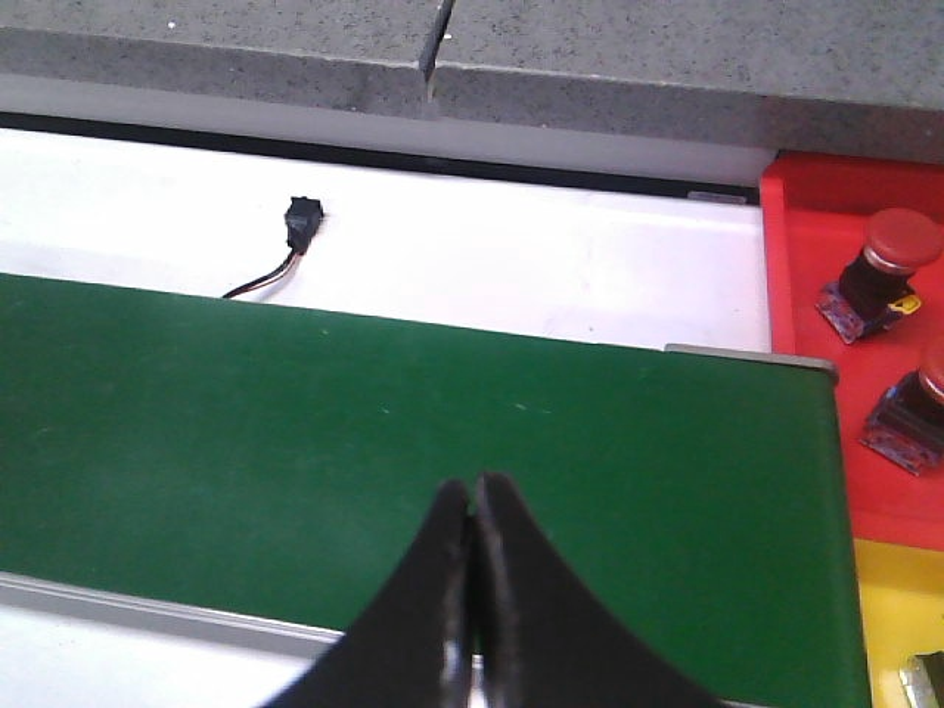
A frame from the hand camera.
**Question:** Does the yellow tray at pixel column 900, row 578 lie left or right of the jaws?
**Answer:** right

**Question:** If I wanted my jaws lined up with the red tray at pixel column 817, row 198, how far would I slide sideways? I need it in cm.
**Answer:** right: 21.8 cm

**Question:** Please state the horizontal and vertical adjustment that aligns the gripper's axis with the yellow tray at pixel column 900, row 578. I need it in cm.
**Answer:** right: 19.7 cm, down: 15.4 cm

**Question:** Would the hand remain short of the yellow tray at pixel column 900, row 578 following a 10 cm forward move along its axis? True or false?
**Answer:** true

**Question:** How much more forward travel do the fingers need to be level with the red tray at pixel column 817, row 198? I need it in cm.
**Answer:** 37.4 cm

